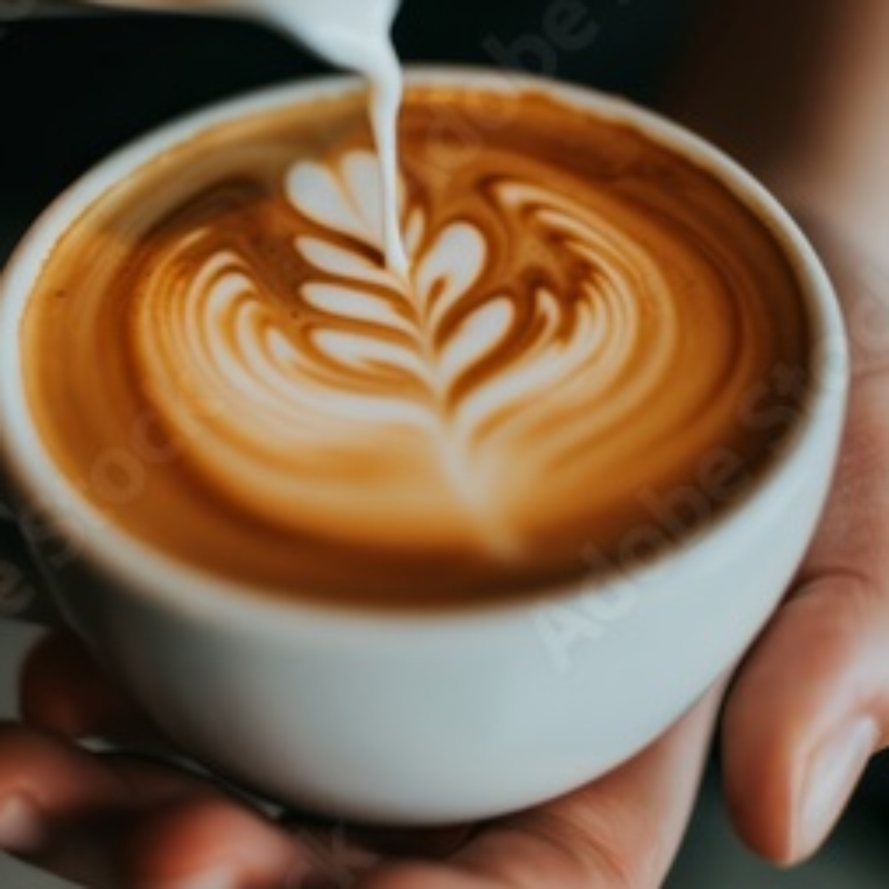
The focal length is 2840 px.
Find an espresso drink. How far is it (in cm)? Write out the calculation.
Position in the image: (418, 365)
Endpoints: (26, 372), (803, 323)
Size in the image = √((803 − 26)² + (372 − 323)²) = 779 px
Physical size ≈ 9.6 cm
Distance from the camera = focal length × physical size / size in the image = 2840 × 9.6 / 779 = 35.0 cm
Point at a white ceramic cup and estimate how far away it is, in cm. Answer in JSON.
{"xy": [309, 656], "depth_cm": 30.3}
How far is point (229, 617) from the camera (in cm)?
30.6
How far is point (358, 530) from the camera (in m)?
0.32
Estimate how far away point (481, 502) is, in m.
0.32
